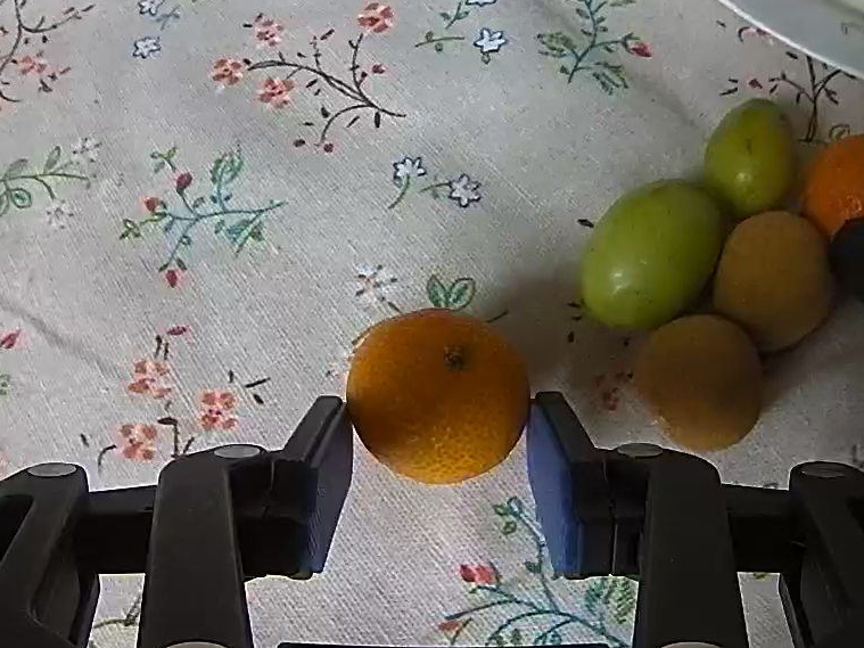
**How wide do my fingers need to spread to hold the green fruit at (649, 259)? Reply in plain English.**
The green fruit at (649, 259) is roughly 1.1 inches across.

**how far away is the green fruit at (649, 259) from the camera in this shot
Reply in plain English.**
The depth of the green fruit at (649, 259) is 6.8 inches.

